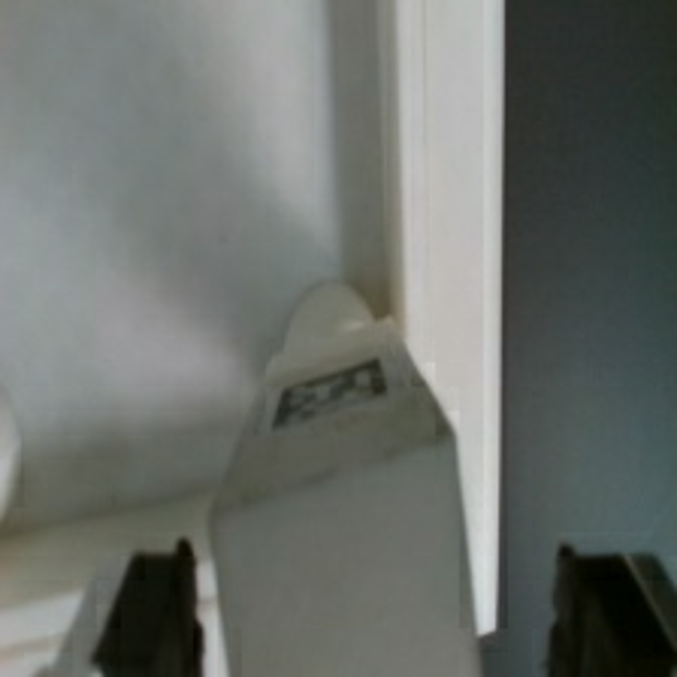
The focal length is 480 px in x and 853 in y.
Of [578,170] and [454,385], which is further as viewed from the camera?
[578,170]

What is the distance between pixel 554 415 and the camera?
0.173 metres

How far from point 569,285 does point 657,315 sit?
36 mm

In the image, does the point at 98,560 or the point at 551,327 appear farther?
the point at 551,327

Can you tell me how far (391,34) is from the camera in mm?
125

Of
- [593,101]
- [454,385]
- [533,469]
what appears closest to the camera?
[454,385]

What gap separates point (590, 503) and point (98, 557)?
0.560 feet

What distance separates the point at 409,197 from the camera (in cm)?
12.4

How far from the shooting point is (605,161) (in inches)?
6.28

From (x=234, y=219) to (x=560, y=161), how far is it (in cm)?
10.6

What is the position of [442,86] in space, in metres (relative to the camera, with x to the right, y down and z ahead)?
(0.025, -0.035, 0.120)

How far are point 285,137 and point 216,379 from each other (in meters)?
0.048

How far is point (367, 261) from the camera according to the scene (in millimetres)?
151

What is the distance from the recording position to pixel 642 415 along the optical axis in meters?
0.178

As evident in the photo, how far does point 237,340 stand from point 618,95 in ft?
0.430

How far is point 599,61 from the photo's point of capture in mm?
153

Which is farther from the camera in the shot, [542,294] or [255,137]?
[542,294]

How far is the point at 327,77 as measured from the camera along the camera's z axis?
0.463 ft

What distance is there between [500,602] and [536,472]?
3.2cm

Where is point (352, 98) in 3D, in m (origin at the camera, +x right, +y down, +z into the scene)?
(0.003, -0.040, 0.143)

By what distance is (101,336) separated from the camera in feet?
0.477

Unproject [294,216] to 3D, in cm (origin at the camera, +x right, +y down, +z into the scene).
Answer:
(-1.5, -2.0, 14.7)

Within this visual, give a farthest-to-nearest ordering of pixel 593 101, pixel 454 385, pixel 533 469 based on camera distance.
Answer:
pixel 533 469
pixel 593 101
pixel 454 385
